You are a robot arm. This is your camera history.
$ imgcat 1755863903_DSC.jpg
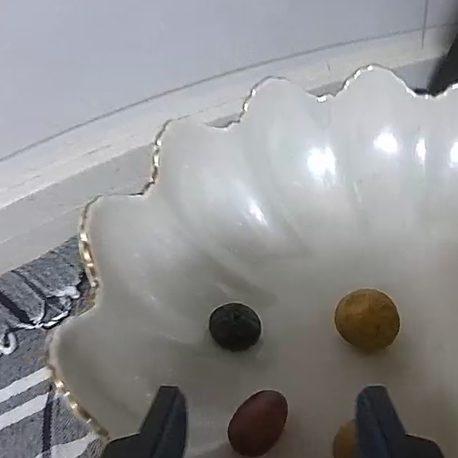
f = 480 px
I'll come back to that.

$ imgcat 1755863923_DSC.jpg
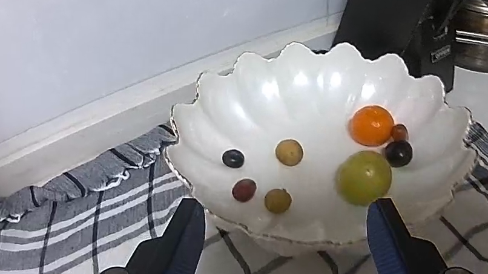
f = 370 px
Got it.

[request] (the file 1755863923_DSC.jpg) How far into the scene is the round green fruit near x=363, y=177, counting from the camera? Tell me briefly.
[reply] 31.0 centimeters.
